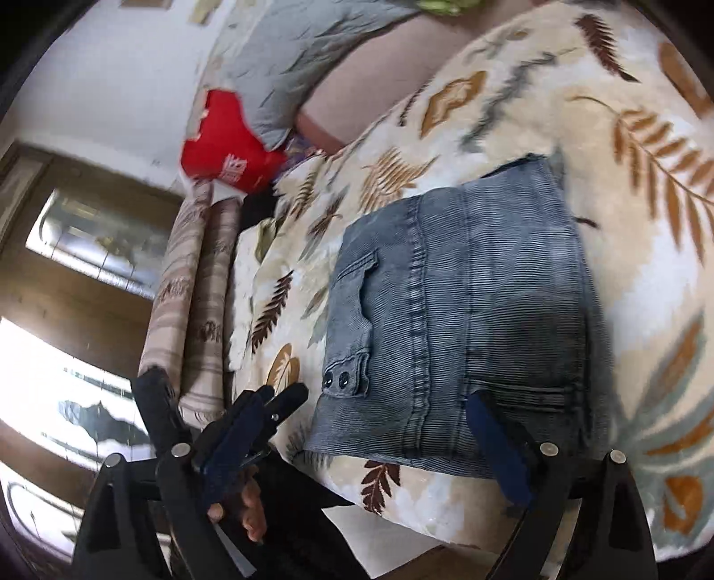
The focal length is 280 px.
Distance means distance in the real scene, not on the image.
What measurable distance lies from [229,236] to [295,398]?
73.0 centimetres

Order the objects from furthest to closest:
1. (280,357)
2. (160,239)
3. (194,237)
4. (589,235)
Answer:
(160,239), (194,237), (280,357), (589,235)

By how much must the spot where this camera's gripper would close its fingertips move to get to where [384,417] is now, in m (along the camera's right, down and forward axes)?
(0.014, 0.030, 0.037)

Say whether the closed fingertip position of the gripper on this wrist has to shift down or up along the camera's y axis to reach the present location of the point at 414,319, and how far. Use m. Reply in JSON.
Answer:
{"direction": "up", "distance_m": 0.032}

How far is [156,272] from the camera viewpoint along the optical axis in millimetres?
1095

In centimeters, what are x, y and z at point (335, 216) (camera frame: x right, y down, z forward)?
(-4.4, -16.8, 45.6)

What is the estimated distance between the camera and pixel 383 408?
0.17 metres

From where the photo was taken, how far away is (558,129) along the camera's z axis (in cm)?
13.8

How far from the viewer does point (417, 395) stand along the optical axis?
0.16 m

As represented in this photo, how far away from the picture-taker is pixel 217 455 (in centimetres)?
6.8

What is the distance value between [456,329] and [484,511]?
12.3 centimetres

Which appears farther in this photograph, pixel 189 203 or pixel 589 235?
pixel 189 203

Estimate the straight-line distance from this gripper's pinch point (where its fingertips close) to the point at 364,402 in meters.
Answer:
0.06

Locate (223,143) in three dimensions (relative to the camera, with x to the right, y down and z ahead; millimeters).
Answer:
(-407, -505, 625)

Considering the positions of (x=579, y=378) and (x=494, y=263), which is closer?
(x=579, y=378)

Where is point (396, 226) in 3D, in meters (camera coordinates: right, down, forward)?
(0.027, -0.068, 0.206)

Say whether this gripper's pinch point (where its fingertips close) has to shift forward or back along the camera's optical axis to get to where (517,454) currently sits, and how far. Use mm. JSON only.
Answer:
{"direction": "back", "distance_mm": 64}

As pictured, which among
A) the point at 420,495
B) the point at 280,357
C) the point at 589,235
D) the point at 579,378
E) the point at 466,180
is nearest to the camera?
the point at 579,378

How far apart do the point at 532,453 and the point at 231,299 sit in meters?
0.79

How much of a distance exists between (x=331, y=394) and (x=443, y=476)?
0.361ft

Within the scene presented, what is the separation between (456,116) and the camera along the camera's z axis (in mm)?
275

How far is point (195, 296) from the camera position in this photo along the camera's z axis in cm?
65.7

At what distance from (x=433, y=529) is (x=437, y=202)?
0.787 ft

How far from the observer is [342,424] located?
0.19 meters

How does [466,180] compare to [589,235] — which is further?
[466,180]

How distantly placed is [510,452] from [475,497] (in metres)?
0.11

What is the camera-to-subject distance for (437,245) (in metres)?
0.17
